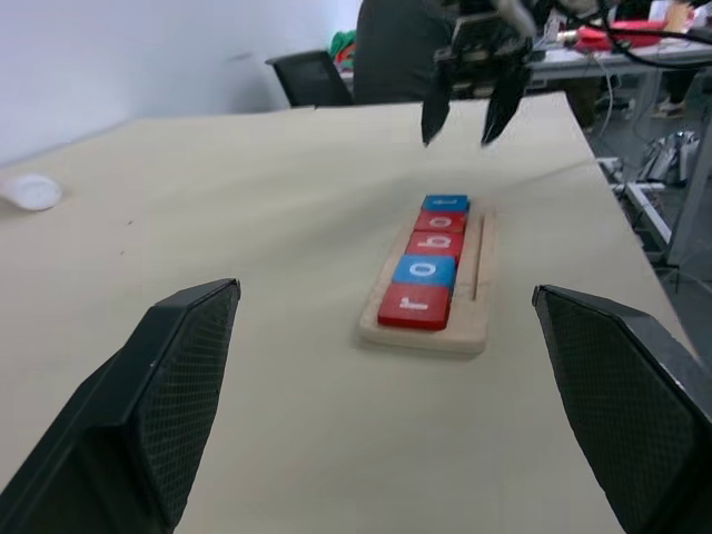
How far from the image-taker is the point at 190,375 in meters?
0.07

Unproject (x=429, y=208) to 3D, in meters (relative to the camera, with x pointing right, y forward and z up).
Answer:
(0.054, 0.317, 0.045)

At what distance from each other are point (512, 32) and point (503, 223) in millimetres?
131

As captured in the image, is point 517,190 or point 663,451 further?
point 517,190

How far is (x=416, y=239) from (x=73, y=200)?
40.6 cm

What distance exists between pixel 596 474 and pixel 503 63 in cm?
30.9

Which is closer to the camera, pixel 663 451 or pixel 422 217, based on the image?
pixel 663 451

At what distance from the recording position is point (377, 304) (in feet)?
0.74

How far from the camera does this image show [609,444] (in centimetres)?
7.3

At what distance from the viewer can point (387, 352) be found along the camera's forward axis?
0.692ft

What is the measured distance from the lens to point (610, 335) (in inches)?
2.85

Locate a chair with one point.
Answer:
(313,77)

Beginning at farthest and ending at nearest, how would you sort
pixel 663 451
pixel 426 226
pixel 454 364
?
pixel 426 226 → pixel 454 364 → pixel 663 451

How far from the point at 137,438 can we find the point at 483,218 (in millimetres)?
284

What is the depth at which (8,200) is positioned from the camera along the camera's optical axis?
0.50 m

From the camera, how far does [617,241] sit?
270 millimetres

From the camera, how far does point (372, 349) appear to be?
0.21 meters

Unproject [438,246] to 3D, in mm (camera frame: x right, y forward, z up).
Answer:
(50, 265, 14)
